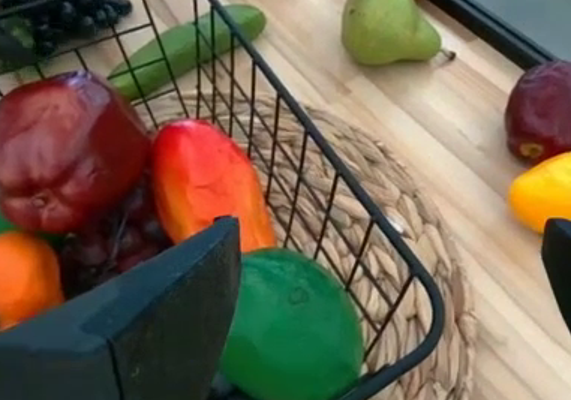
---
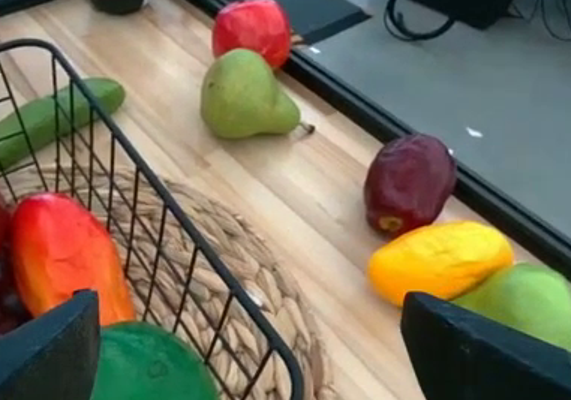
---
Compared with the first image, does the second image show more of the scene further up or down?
up
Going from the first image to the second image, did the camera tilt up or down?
up
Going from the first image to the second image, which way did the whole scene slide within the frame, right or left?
left
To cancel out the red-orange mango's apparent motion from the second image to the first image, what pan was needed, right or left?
right
